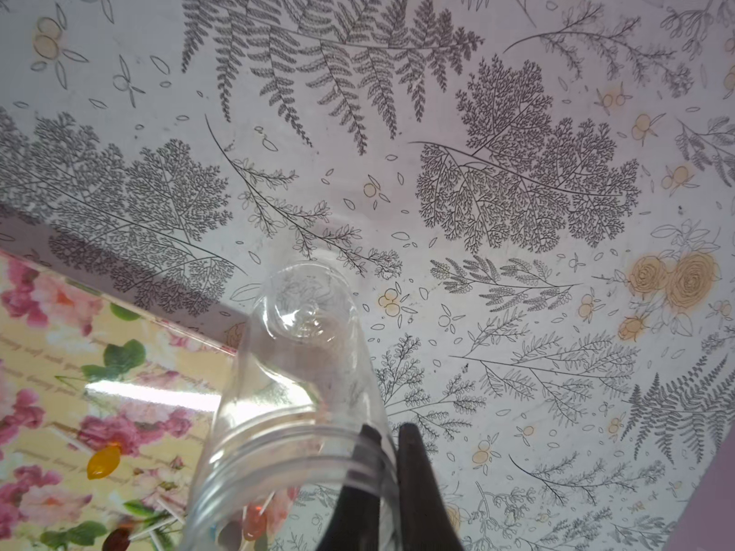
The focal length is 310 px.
Tell me how far into the scene point (664, 67) sits, measured from the camera. (in cm) Answer: It's 18.4 cm away.
Tell me how far into the scene point (398, 338) sits, measured from the camera. (in cm) Answer: It's 20.9 cm away.
Tell me how far into the scene point (160, 400) sits, measured from the camera. (in cm) Answer: It's 19.8 cm away.
Tell me how far into the scene point (81, 178) sits, measured from the camera. (in cm) Answer: It's 16.9 cm away.
Tell me how far into the scene point (701, 319) sits, measured from the camera. (in cm) Answer: It's 23.3 cm away.
Tell me how far into the scene point (530, 387) sits, measured from the camera. (in cm) Answer: It's 23.0 cm away.
How far off is point (497, 158) from whoever took this picture? (in cm) Answer: That's 18.7 cm.
